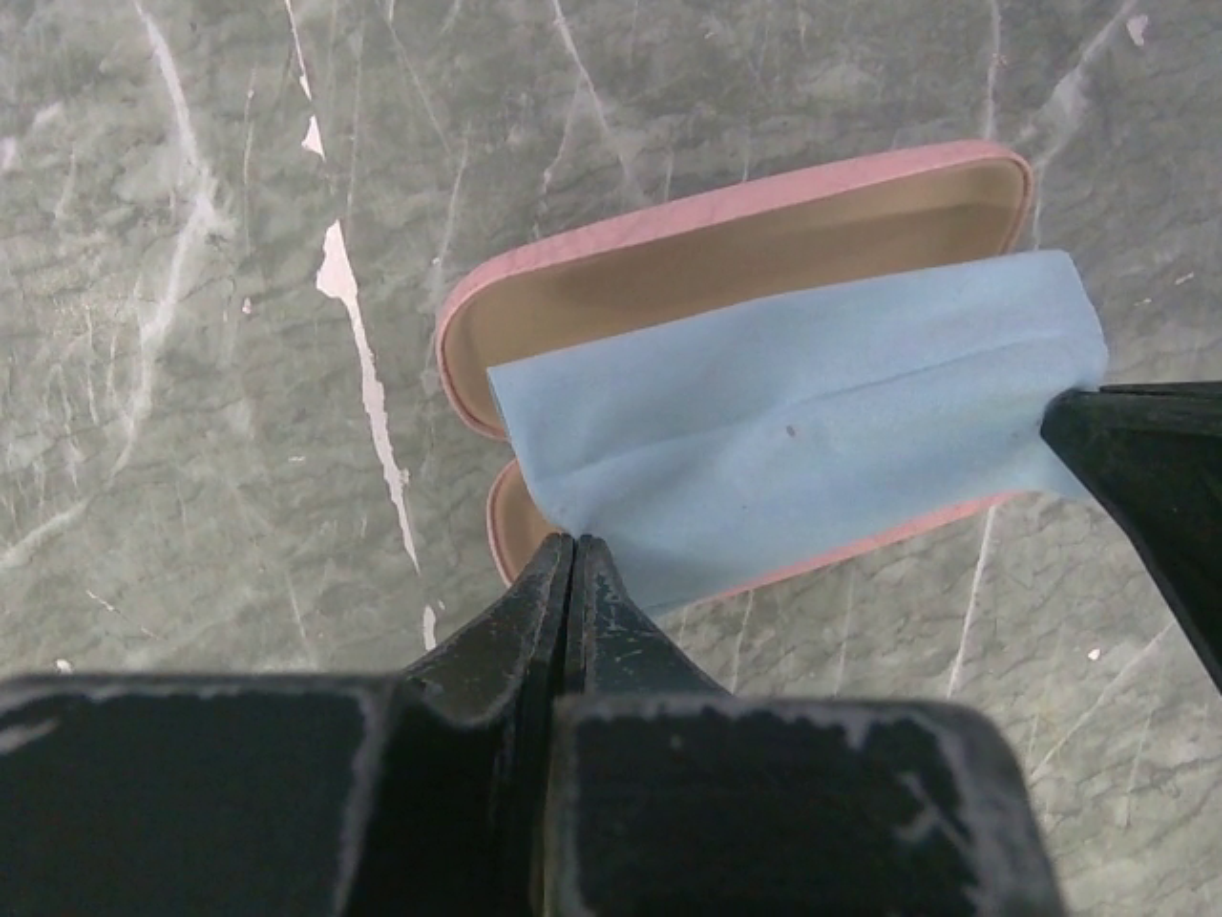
the light blue cloth seen at 732,444 width, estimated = 5.4 cm
the light blue cloth seen at 732,444 max extent = 12.5 cm
depth to the light blue cloth seen at 732,444 = 15.3 cm
